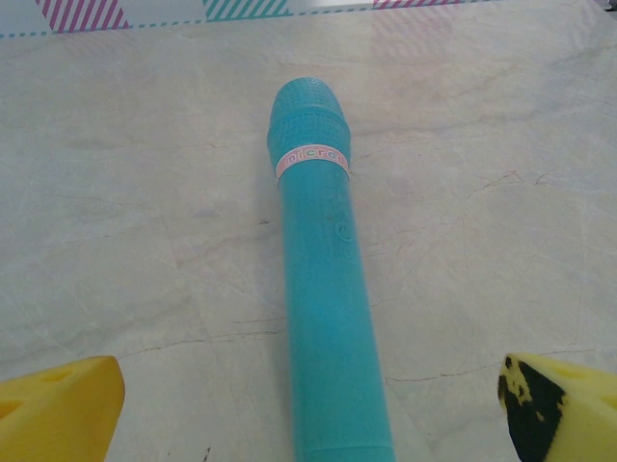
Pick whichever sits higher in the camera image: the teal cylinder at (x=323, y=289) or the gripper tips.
In the camera image, the teal cylinder at (x=323, y=289) appears higher than the gripper tips.

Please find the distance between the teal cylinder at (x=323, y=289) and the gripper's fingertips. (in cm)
Something like 5.0 cm.

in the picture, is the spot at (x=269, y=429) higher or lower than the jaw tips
The spot at (x=269, y=429) is lower in the picture.

